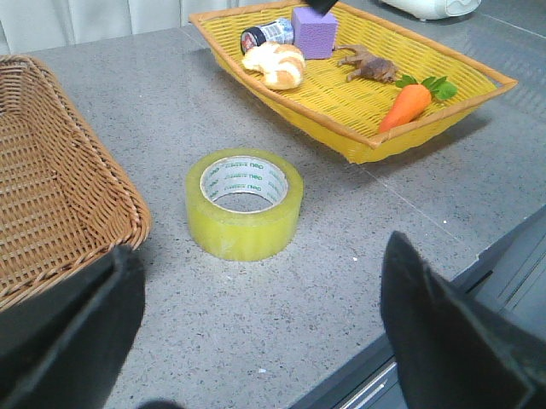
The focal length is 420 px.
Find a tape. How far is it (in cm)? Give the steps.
Position in the image: (232, 234)
Edge pixels: (186, 204), (299, 204)
Span in the image = 299 - 186 = 113 px
True span ≈ 10.1 cm
Depth = focal length * true span / span in the image = 420 * 10.1 / 113 = 37.5 cm
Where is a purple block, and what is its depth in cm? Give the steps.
Position in the image: (316, 30)
Edge pixels: (294, 32), (336, 32)
Span in the image = 336 - 294 = 42 px
True span ≈ 6.6 cm
Depth = focal length * true span / span in the image = 420 * 6.6 / 42 = 66.0 cm
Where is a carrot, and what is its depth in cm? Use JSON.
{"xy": [414, 98], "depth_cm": 53.4}
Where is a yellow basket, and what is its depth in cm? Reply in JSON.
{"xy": [342, 112], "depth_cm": 57.3}
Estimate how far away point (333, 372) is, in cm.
31.2
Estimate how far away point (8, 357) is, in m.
0.06
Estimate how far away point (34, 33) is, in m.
0.64
